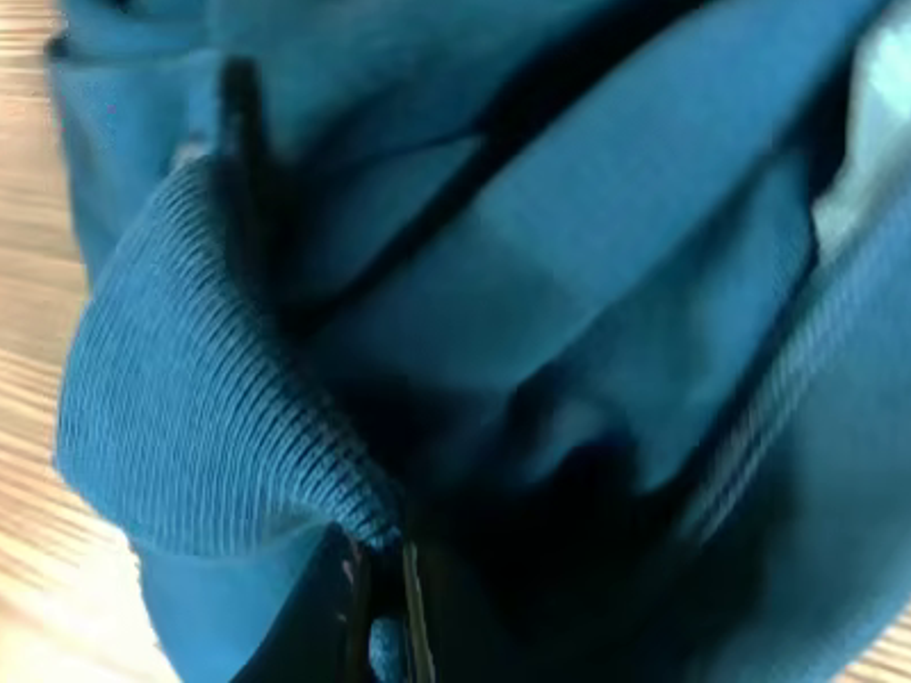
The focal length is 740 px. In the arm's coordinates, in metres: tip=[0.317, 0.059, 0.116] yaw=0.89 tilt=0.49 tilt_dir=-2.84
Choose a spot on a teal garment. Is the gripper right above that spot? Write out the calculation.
Teal garment: at (477, 315)
Where the gripper would land: (545, 373)
Gap right in the picture ≈ -0.013 m
Gap up in the picture ≈ 0.015 m
Picture right, in the arm's axes = (cos(yaw), sin(yaw)) = (cos(0.89), sin(0.89)) = (0.629, 0.777)
Picture up, in the arm's axes = (-sin(yaw), cos(yaw)) = (-0.777, 0.629)
Move = gap right × picture right + gap up × picture up = -0.013 × (0.629, 0.777) + 0.015 × (-0.777, 0.629) = (-0.020, -0.001) m
Goal = tip + move = (0.317, 0.059) + (-0.020, -0.001) = (0.297, 0.058) m
Distance to move = √((-0.020)² + (-0.001)²) = 0.02002 m
Lined up (within 0.02 m)? 0.02002 ≥ 0.02, so no
